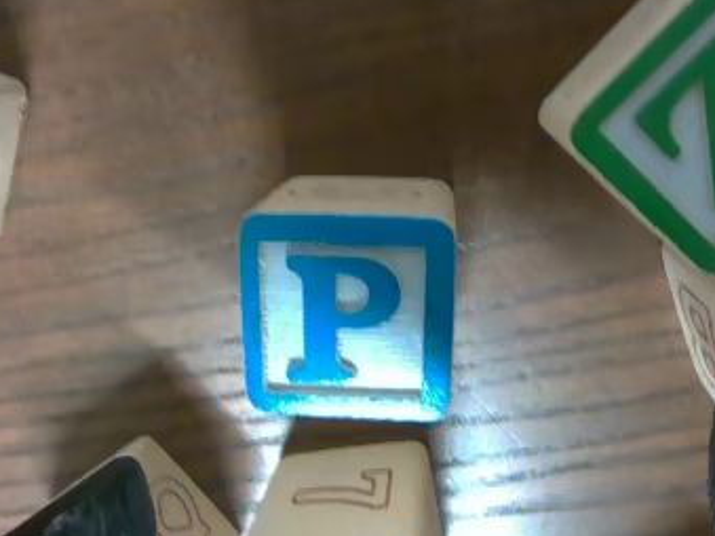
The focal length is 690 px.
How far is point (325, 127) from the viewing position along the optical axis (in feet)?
0.387

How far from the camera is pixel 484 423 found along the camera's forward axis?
131 millimetres

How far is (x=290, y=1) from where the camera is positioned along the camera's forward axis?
0.113 meters

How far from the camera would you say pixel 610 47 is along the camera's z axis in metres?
0.098

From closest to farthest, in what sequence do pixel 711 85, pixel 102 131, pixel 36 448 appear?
pixel 711 85 < pixel 102 131 < pixel 36 448

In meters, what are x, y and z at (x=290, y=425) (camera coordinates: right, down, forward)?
(-0.013, 0.031, 0.136)

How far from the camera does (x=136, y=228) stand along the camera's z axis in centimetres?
12.8

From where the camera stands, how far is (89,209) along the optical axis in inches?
5.03

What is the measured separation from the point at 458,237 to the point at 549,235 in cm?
1.6

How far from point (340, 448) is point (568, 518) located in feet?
0.156

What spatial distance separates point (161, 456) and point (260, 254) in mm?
65

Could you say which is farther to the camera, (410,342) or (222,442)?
(222,442)

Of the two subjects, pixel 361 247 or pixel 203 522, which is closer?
pixel 361 247

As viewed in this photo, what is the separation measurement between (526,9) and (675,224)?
1.77 inches

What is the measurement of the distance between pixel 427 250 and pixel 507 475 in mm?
64

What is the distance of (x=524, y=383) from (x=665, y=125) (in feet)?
0.198

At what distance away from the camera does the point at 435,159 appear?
0.384 feet

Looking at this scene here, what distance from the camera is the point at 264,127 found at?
119mm

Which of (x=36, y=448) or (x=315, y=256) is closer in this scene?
(x=315, y=256)

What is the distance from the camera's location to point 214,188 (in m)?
0.124

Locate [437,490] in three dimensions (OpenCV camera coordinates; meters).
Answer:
(0.016, 0.044, 0.136)

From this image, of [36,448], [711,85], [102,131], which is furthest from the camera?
[36,448]

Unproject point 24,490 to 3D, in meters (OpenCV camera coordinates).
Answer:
(-0.068, 0.046, 0.148)
